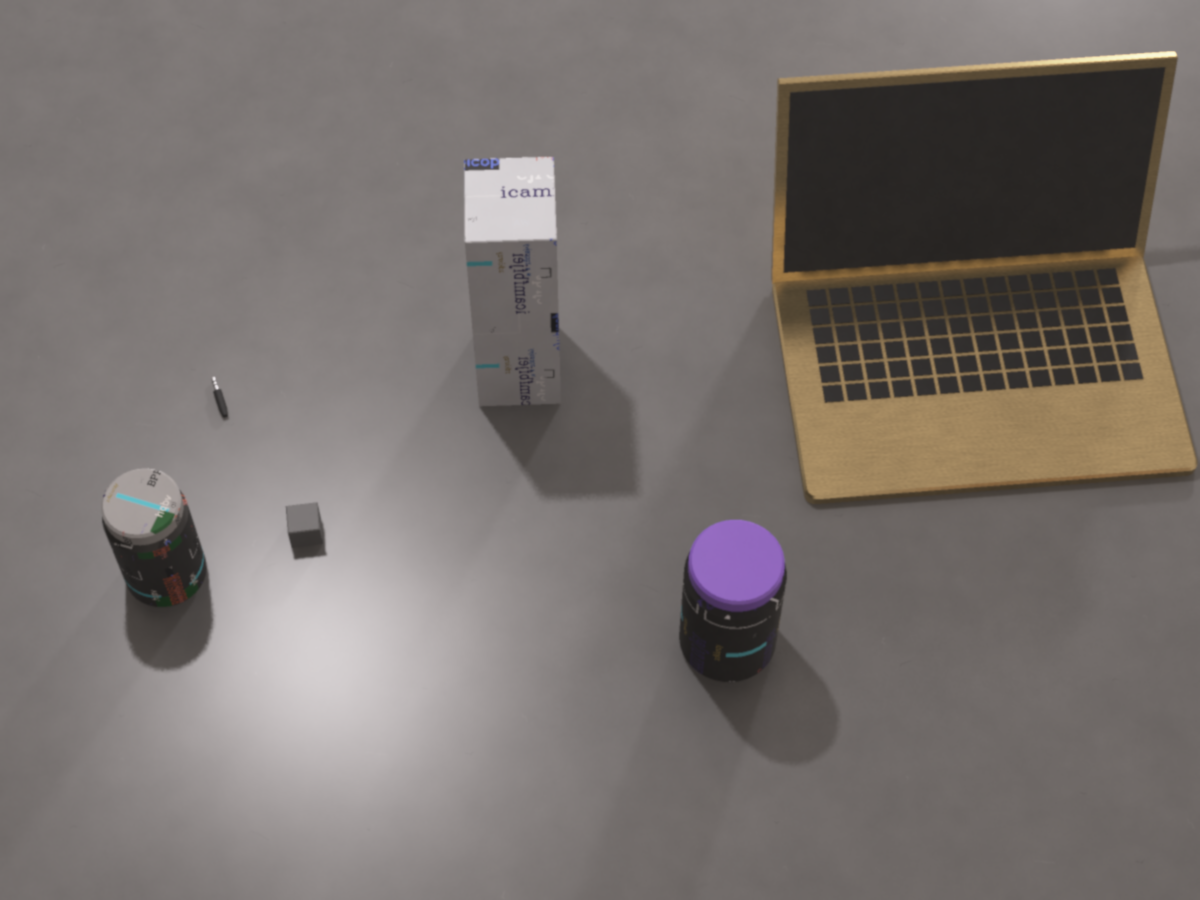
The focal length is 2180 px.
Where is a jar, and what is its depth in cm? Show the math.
Position in the image: (732, 600)
Edge pixels: (682, 596), (781, 605)
Apparent size = sqrt((781 - 682)^2 + (605 - 596)^2) = 99 px
Physical size ≈ 7.1 cm
Distance = focal length * physical size / apparent size = 2180 * 7.1 / 99 = 156.3 cm
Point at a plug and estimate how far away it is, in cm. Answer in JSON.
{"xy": [219, 399], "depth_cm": 177.5}
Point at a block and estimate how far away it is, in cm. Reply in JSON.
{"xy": [304, 525], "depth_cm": 169.5}
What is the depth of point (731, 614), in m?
1.556
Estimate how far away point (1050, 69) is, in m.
1.715
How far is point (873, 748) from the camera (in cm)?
162.7
